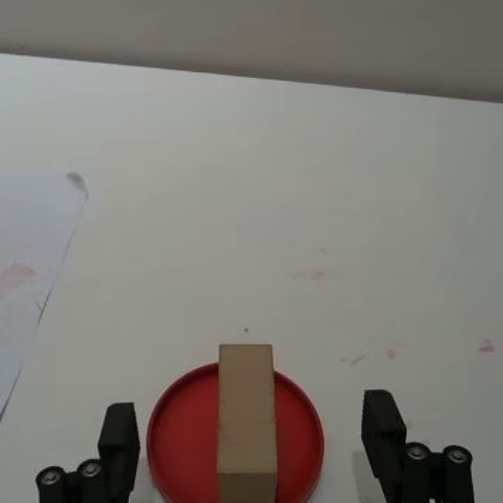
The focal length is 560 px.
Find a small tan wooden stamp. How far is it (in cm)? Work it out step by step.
Location: (244, 425)
Endpoints: (217, 427), (275, 427)
Apparent size = 275 - 217 = 58 px
Real size: about 1.9 cm
Distance from the camera = focal length * real size / apparent size = 560 * 1.9 / 58 = 18.3 cm
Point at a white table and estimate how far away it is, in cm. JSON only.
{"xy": [464, 216], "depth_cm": 30.6}
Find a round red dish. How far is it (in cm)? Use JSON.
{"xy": [302, 424], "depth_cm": 21.2}
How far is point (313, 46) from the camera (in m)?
0.38
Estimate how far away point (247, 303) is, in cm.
26.0
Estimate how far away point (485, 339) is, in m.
0.25
